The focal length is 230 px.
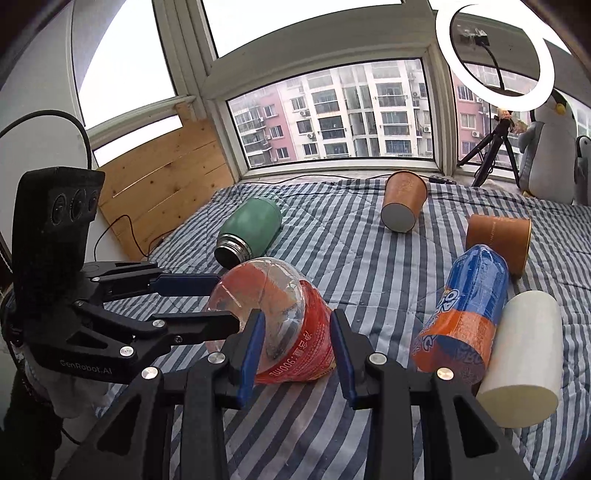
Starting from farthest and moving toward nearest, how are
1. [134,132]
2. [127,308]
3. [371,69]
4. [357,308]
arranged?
[134,132]
[371,69]
[127,308]
[357,308]

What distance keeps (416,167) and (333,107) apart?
0.28 m

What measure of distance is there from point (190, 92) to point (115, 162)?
38.1 centimetres

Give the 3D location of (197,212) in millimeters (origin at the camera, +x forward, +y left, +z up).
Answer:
(607, 286, 128)

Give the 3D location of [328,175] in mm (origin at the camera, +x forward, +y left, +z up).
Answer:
(592, -88, 221)

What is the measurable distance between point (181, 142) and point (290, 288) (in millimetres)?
685

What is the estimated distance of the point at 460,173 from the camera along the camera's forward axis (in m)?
0.45

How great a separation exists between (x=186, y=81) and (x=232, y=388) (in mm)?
892

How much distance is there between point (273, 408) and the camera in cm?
16.5

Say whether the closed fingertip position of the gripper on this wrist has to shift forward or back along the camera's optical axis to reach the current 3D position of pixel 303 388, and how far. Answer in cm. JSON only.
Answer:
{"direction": "forward", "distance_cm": 4.7}

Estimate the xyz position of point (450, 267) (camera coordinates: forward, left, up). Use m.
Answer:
(0.238, -0.191, -0.013)

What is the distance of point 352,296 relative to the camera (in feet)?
0.82

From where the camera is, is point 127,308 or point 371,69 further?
point 371,69

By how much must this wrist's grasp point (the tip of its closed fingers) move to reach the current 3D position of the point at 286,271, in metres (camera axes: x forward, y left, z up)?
(0.002, 0.007, 0.028)

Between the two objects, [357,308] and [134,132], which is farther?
[134,132]

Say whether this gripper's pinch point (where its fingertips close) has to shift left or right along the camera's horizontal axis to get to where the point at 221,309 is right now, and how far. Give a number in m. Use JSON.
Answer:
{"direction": "left", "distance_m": 0.049}

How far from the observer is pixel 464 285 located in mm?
146

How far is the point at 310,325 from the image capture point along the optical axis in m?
0.12

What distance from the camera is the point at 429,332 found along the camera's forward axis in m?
0.13

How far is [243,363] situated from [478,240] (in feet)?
0.89

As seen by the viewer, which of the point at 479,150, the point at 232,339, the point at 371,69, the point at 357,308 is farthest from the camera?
the point at 371,69

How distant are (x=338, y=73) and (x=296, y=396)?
2.269 ft

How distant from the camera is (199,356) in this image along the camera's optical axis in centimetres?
22.6

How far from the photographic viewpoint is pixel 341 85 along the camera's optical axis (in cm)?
48.6

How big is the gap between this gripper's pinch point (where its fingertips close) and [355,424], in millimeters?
105

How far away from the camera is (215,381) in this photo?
6.9 cm

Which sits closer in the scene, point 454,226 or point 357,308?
point 357,308
